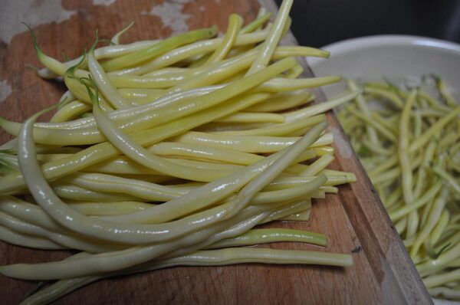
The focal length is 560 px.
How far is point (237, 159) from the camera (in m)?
0.312
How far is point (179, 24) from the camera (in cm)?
39.7
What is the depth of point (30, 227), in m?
0.292
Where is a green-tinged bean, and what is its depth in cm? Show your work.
Pixel: (158, 49)
Edges: (103, 67), (216, 27)
Apparent size = sqrt((216 - 103)**2 + (67 - 27)**2) = 120 px
Real size ~ 7.5 cm
Distance from the camera = focal length * real size / apparent size = 560 * 7.5 / 120 = 35.0 cm
